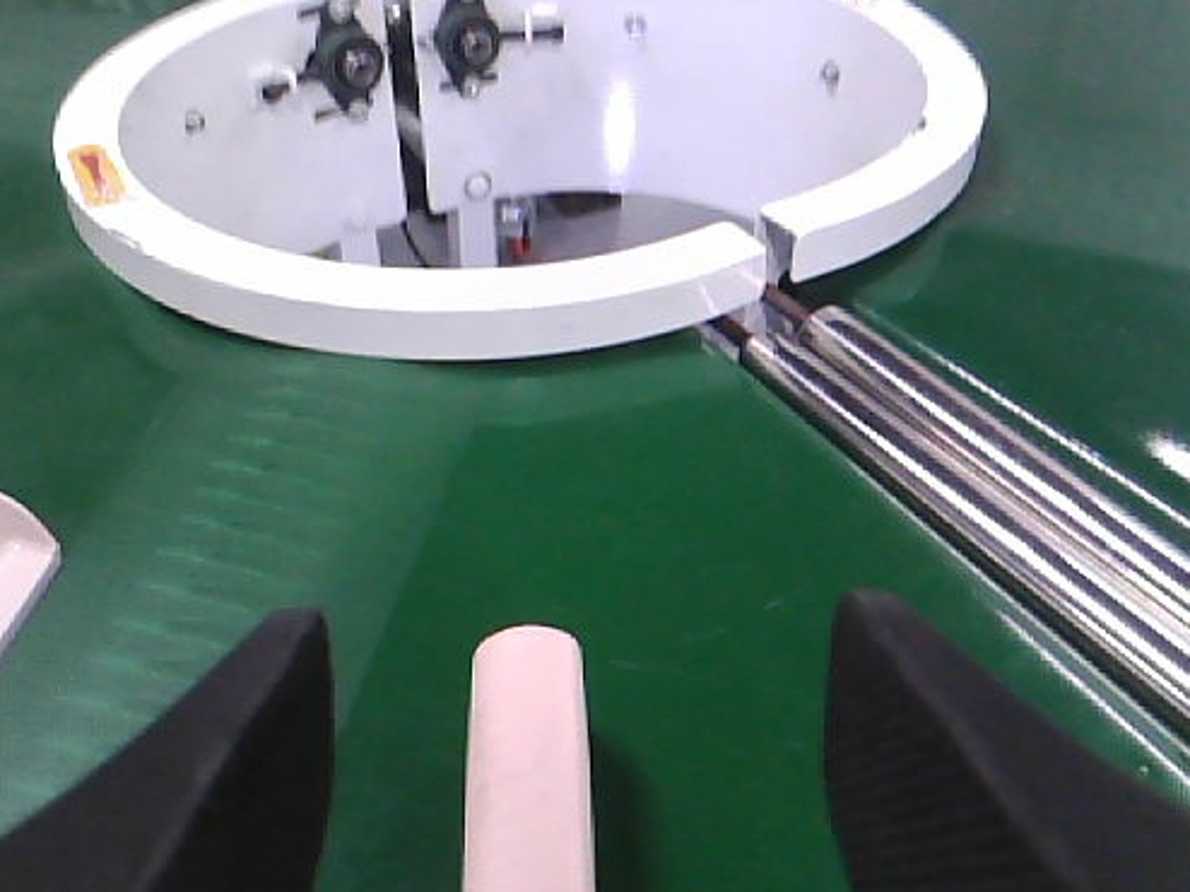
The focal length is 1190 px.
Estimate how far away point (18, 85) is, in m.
0.939
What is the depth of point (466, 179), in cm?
116.1
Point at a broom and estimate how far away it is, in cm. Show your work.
Location: (528, 818)
Opposite edges: (463, 816), (591, 816)
Apparent size = 591 - 463 = 128 px
Actual size ≈ 3.9 cm
Depth = focal length · actual size / apparent size = 1190 · 3.9 / 128 = 36.3 cm
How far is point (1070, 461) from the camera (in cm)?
57.2
